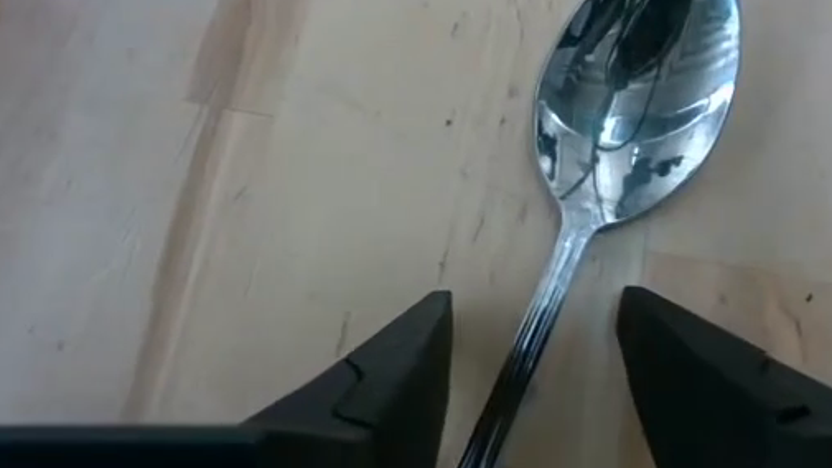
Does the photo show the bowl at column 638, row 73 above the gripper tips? Yes.
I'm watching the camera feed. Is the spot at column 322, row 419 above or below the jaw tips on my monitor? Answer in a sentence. The spot at column 322, row 419 appears below the jaw tips in the image.
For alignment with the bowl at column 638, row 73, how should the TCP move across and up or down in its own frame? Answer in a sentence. It's 1.9 centimeters to the right and 4.6 centimeters up in the gripper's frame.
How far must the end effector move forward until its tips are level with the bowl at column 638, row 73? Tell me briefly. 1.3 centimeters from the fingertips.
